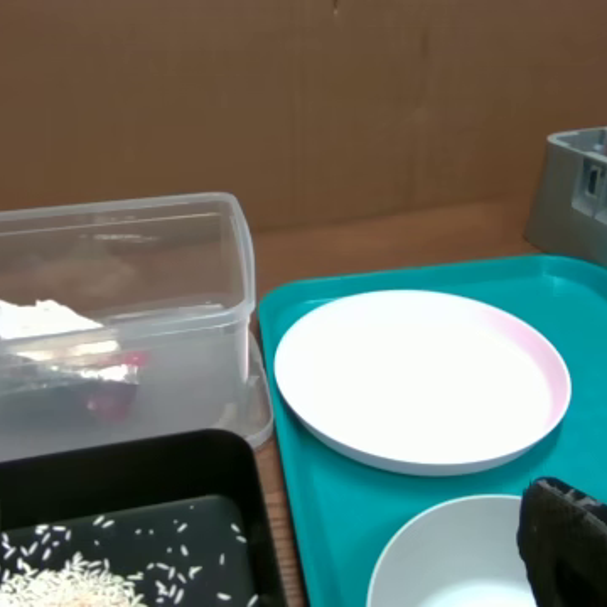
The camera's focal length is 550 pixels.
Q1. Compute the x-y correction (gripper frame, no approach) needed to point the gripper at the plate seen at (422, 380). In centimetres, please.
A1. right 11, down 14

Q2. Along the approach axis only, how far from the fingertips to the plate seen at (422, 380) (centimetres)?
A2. 24

